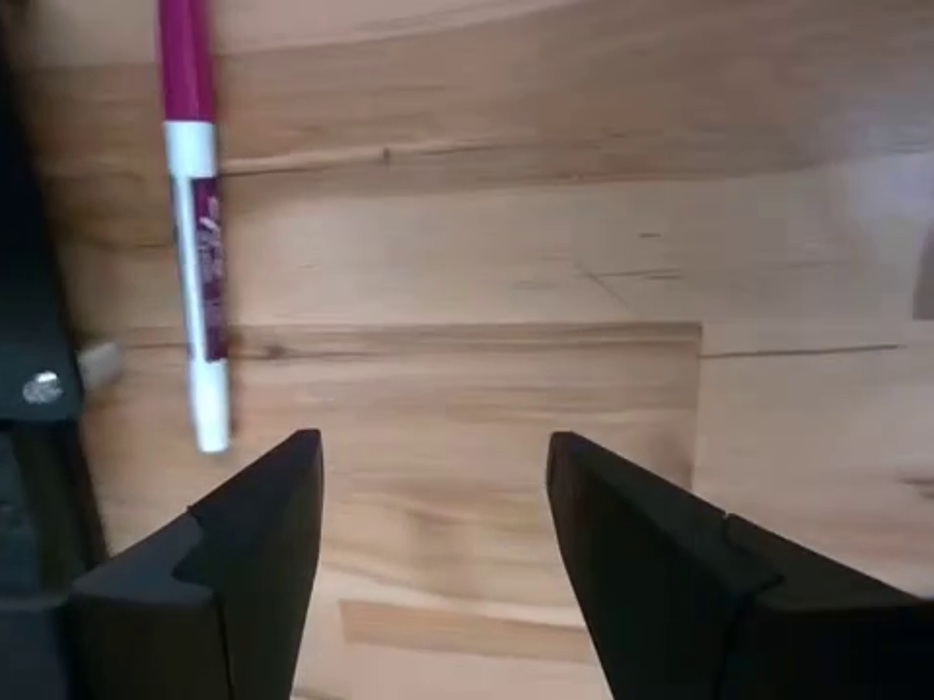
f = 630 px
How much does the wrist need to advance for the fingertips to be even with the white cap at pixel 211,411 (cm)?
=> Approx. 6.6 centimetres.
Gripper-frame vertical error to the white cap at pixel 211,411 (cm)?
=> 2.1 centimetres down.
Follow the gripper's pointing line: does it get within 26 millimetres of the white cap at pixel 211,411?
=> No.
